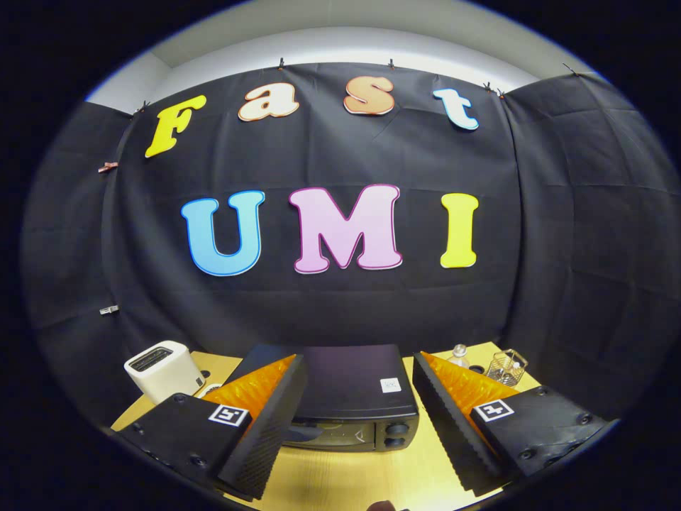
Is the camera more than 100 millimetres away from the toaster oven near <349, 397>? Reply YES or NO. YES
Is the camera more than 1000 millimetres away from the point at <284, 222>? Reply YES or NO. NO
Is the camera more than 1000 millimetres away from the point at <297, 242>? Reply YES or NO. NO
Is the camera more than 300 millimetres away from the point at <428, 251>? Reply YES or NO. YES
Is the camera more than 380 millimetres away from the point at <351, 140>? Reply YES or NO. YES
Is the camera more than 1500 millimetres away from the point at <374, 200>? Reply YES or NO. NO
